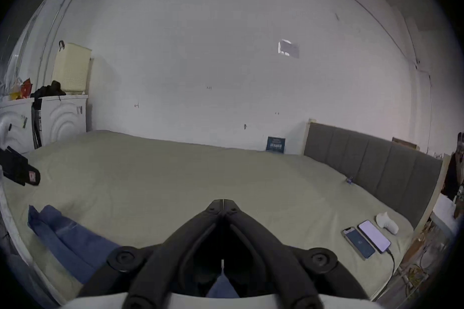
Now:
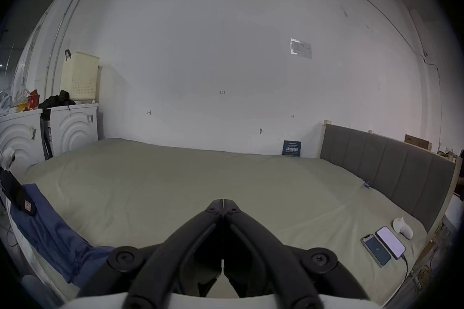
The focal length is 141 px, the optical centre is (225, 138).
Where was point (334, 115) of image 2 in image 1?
[319, 114]
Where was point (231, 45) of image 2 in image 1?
[220, 43]
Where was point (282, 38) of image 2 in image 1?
[271, 38]
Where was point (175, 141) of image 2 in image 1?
[162, 134]
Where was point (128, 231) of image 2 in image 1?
[110, 212]
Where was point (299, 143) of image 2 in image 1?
[283, 140]
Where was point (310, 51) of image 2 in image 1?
[298, 52]
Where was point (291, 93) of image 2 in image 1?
[277, 92]
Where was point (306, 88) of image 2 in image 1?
[292, 87]
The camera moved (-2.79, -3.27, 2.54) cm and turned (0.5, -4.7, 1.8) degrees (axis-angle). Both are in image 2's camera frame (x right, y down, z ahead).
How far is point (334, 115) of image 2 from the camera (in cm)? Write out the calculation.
Match in image 1: (319, 114)
Lens distortion: too large to triangulate
Depth by eye ≈ 108.1 cm
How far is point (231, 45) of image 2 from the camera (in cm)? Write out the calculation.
Match in image 1: (220, 43)
Lens distortion: too large to triangulate
Depth by eye ≈ 99.5 cm
